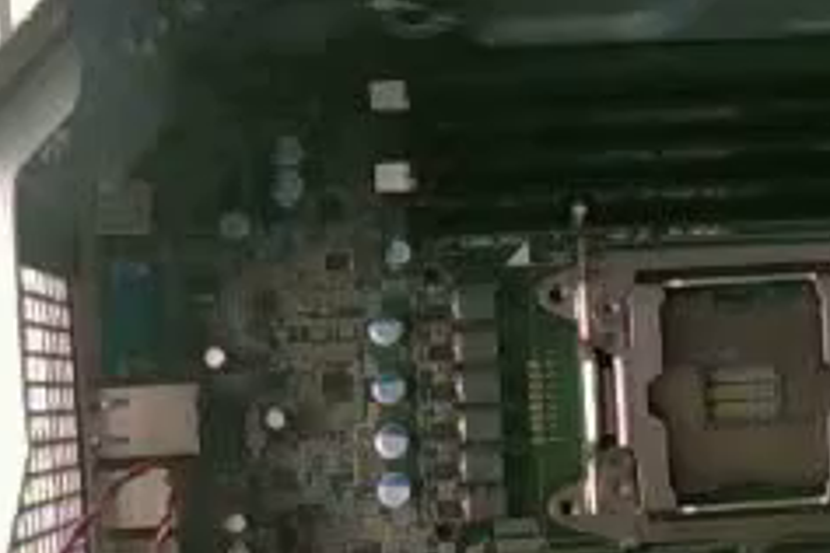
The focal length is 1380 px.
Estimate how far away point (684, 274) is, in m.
0.357
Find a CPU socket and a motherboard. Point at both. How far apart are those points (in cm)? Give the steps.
CPU socket: at (740, 362), depth ≈ 35.7 cm
Motherboard: at (702, 516), depth ≈ 35.7 cm
Gap across the image ≈ 4.1 cm
Depth gap = 35.7 − 35.7 = 0.0 cm
Total distance = √(gap across the image² + depth gap²) = √(4.1² + 0.0²) = 4.1 cm
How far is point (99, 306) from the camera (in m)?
0.341
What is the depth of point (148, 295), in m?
0.350
